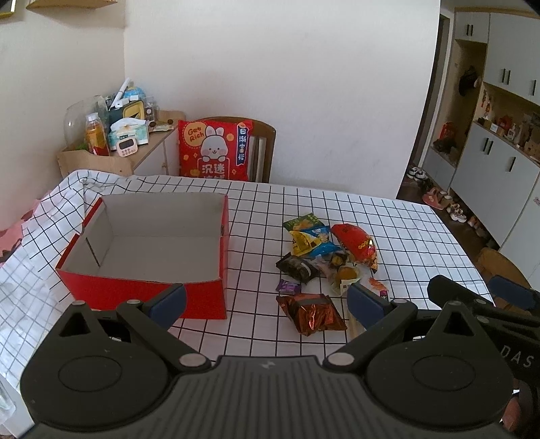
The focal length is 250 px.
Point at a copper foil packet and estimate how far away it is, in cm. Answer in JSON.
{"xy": [312, 313], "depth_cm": 35.1}
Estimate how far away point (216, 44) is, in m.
0.940
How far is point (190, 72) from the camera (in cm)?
102.3
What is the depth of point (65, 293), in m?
0.353
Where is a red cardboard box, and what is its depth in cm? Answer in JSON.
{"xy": [141, 242], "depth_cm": 49.3}
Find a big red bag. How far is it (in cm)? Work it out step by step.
Pixel: (214, 148)
Opposite edges: (179, 150), (248, 150)
Size in the image = 248 - 179 = 69 px
True size ~ 32.7 cm
Distance = focal length * true size / size in the image = 250 * 32.7 / 69 = 118.5 cm
